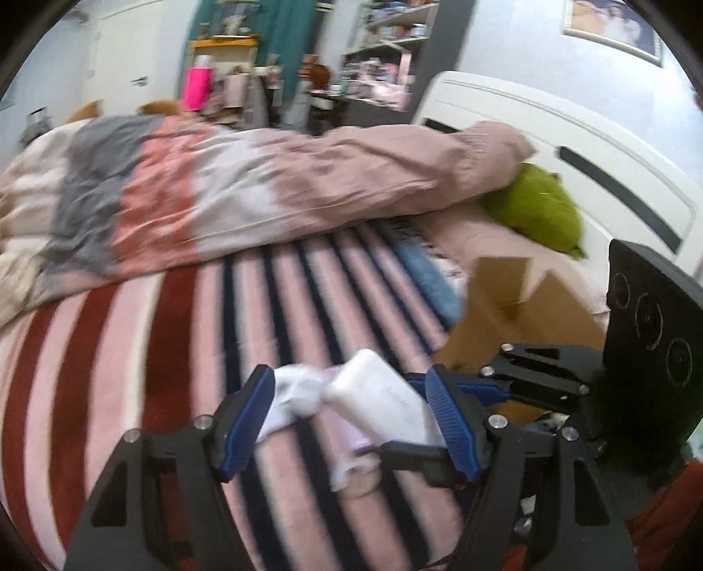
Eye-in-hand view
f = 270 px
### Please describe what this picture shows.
A black gripper with blue pads is positioned above a bed with striped bedding, on which lie several white objects, a box and a green cushion.

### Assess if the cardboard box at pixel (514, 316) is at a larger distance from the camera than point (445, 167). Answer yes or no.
no

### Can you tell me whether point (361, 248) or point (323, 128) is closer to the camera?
point (361, 248)

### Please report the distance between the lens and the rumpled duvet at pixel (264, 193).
roughly 437 mm

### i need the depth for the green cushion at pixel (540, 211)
roughly 566 mm

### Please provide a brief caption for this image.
Robotic gripper over a bed

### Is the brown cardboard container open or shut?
Open

